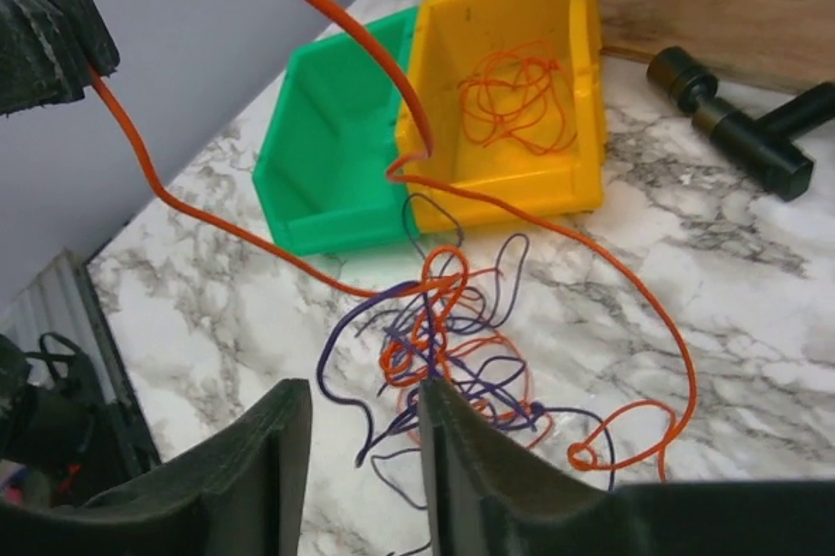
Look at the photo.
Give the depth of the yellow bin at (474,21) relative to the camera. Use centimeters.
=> 41.6 centimetres.
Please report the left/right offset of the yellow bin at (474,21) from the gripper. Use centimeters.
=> 7.6 centimetres right.
